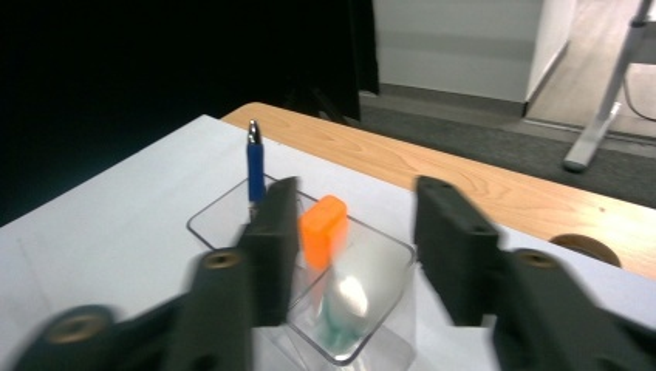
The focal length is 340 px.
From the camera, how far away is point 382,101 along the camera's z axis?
188.3cm

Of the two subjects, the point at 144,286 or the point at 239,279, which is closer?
the point at 239,279

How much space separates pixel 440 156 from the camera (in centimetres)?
40.3

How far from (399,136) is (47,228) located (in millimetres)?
1385

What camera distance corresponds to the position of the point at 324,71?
1407 mm

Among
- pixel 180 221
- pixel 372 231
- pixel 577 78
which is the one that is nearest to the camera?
pixel 372 231

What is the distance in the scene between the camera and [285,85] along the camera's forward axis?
139.5cm

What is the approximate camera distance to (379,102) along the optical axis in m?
1.870

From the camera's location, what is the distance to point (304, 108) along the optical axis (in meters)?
1.541

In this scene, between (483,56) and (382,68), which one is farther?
(382,68)

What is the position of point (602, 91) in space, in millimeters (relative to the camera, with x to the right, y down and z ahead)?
(1279, -433, 1551)

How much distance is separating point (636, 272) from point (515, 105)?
56.55 inches

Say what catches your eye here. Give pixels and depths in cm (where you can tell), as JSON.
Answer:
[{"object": "green marker", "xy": [345, 302]}, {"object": "holder", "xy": [223, 212], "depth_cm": 22.0}, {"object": "blue pen", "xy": [256, 166], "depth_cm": 22.0}, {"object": "orange marker", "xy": [322, 231], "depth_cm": 16.3}]

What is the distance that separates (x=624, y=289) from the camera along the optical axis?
0.743ft

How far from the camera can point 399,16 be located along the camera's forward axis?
61.94 inches

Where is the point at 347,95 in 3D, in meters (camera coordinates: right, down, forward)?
(0.084, -0.378, 1.414)

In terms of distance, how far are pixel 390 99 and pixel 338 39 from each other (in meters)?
0.688

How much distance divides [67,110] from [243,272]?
0.921 meters
